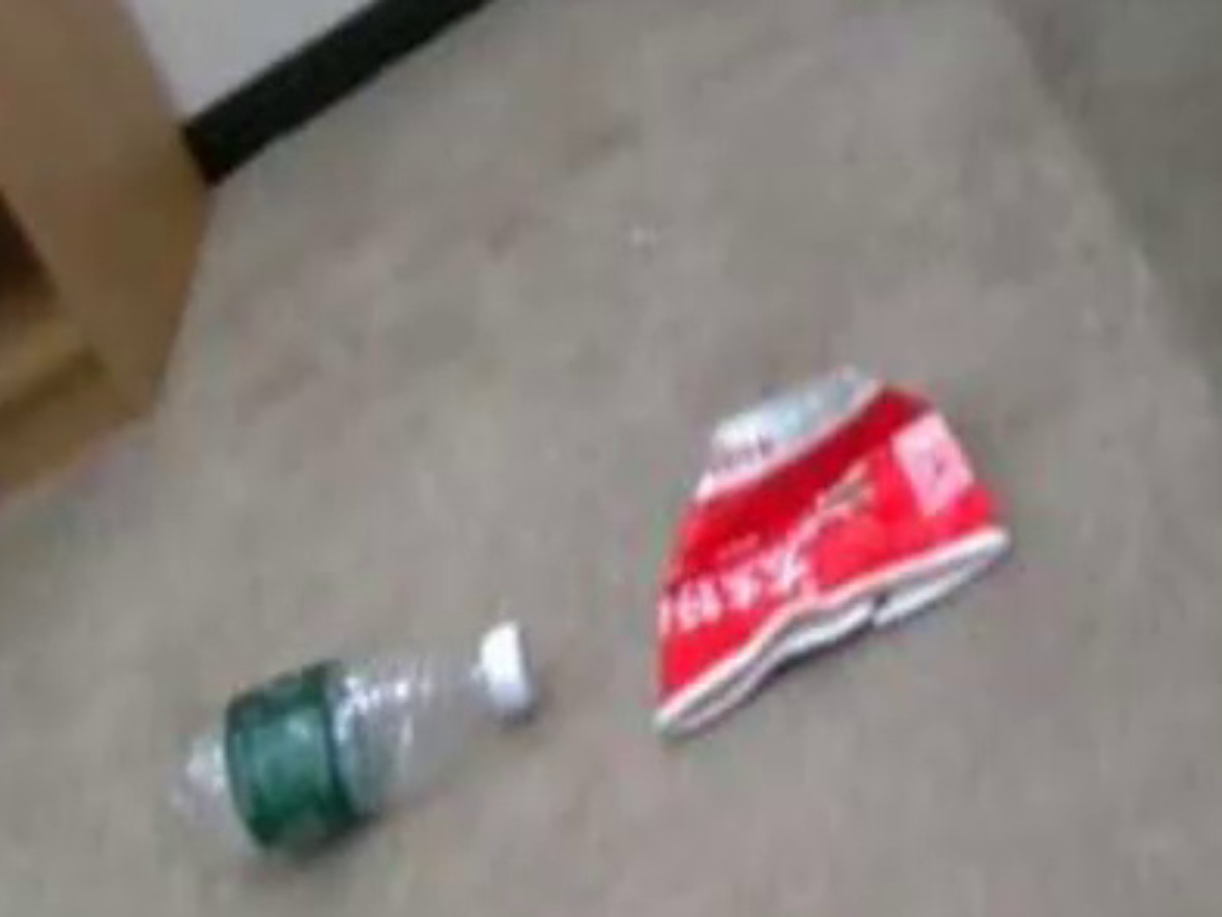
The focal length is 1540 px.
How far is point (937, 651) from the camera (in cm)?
64.7
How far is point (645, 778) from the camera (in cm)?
67.9
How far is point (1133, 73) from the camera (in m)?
0.848
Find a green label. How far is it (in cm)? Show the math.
Location: (281, 741)
Endpoints: (227, 769), (338, 753)
Size in pixels = sqrt((338 - 227)^2 + (769 - 753)^2) = 112 px
Real size ≈ 5.2 cm
Distance = focal length * real size / size in pixels = 1540 * 5.2 / 112 = 71.5 cm
